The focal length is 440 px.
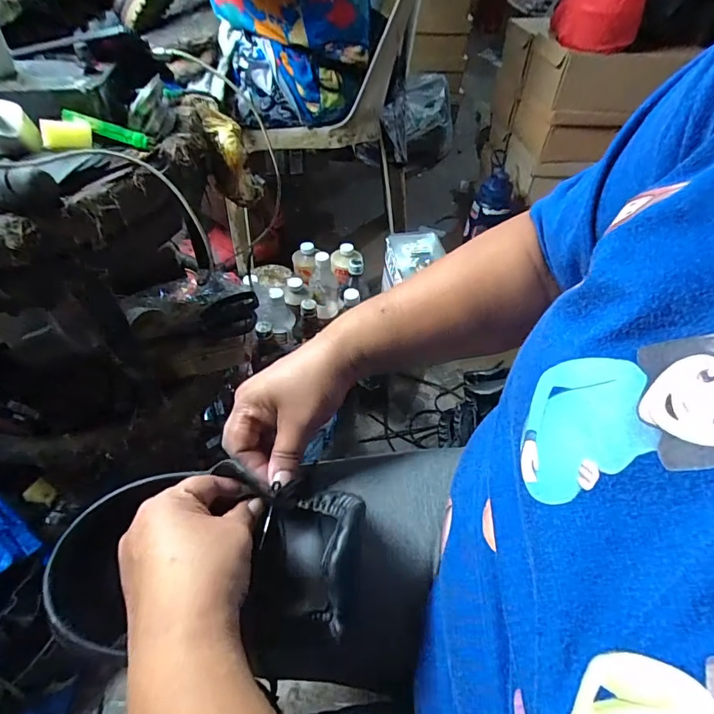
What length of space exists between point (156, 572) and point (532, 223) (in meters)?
0.325

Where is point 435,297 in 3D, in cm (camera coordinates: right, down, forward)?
(5.9, -4.5, 33.2)

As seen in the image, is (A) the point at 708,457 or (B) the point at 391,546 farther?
(B) the point at 391,546

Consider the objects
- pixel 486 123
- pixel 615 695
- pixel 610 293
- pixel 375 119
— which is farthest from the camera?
pixel 486 123

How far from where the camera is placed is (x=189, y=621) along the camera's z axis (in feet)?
0.651

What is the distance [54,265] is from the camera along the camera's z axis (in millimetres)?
362

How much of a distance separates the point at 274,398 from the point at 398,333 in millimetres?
103

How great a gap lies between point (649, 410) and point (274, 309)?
2.483 ft

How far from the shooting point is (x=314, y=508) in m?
0.307

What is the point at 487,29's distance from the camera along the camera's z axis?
2.186 metres

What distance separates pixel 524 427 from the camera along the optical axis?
18.1 centimetres

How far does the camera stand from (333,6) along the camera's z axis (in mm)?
726

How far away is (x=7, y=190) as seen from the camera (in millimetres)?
313

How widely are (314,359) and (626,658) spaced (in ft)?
0.789

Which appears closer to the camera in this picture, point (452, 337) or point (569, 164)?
point (452, 337)

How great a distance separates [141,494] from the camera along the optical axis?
2.400ft

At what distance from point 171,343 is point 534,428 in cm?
49.0

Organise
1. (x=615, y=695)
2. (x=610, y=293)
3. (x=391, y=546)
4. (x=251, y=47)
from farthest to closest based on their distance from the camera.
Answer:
(x=251, y=47) > (x=391, y=546) > (x=610, y=293) > (x=615, y=695)

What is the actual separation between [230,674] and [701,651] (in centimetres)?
17.2

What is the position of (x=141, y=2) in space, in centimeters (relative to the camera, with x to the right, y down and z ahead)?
(-39.6, -65.3, 81.3)

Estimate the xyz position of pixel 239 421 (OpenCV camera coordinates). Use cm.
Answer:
(-8.4, 4.6, 31.7)

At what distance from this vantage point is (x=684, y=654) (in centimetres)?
11.1

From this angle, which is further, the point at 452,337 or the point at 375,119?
the point at 375,119
